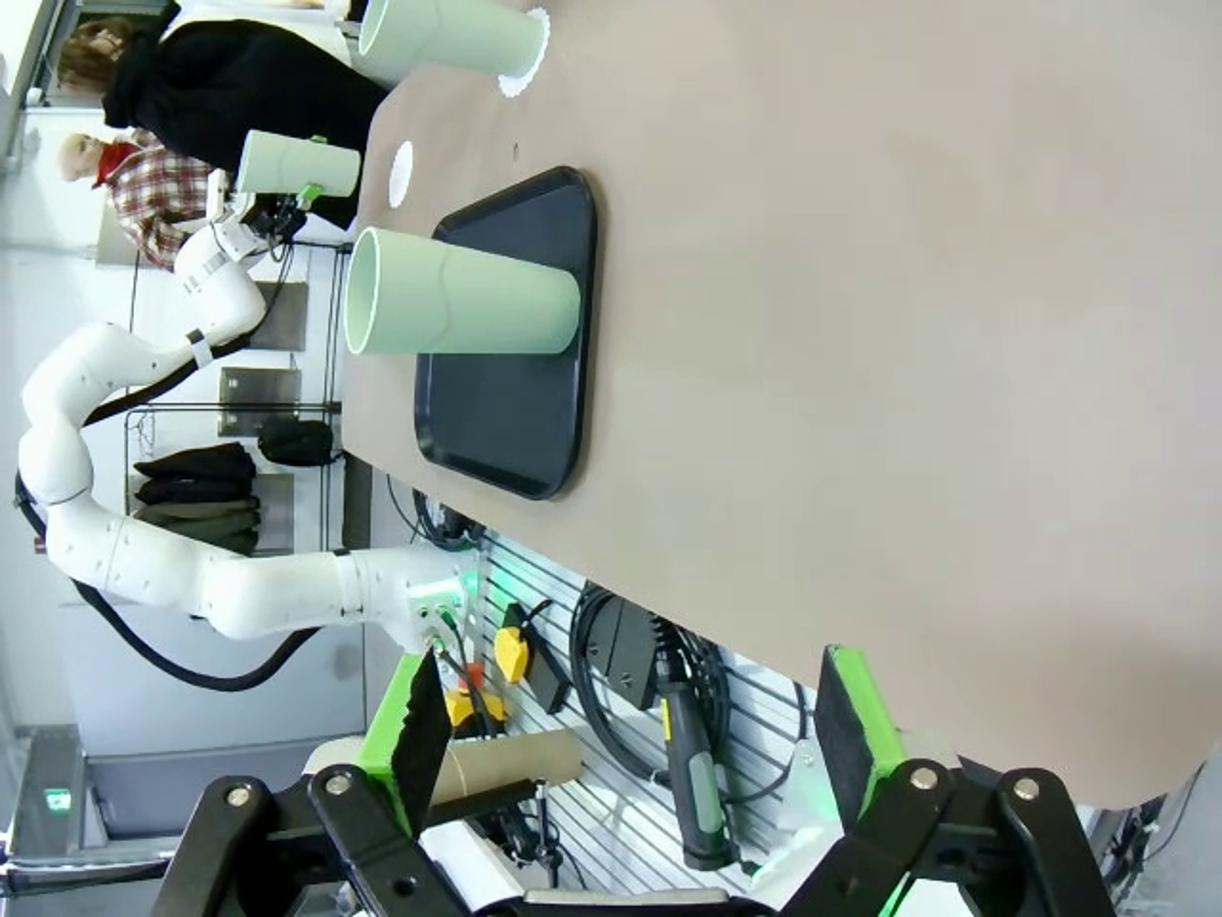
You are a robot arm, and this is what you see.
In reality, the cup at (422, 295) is 7.3cm wide.
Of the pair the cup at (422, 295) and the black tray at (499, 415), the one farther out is the black tray.
